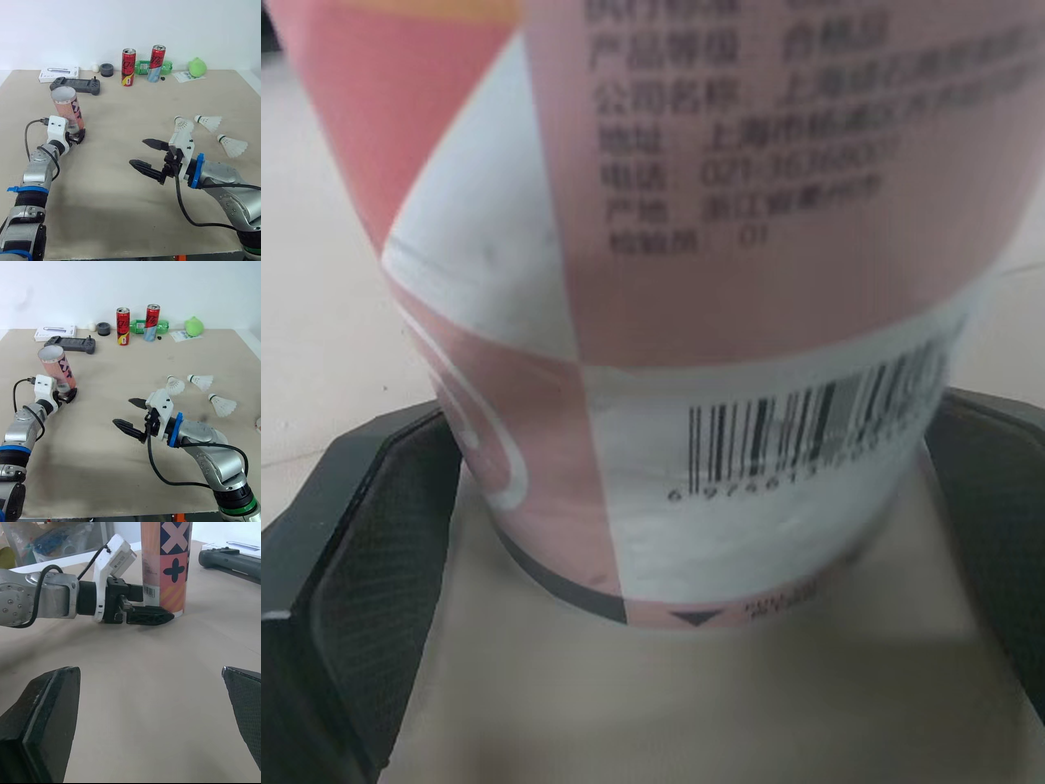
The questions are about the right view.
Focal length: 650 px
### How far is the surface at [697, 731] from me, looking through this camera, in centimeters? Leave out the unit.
7.8

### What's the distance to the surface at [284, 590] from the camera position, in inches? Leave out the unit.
2.1

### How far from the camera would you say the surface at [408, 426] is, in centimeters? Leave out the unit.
7.5

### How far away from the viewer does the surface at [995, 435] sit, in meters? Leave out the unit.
0.075

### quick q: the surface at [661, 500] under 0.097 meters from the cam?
yep

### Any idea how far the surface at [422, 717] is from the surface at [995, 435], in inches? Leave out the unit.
3.1

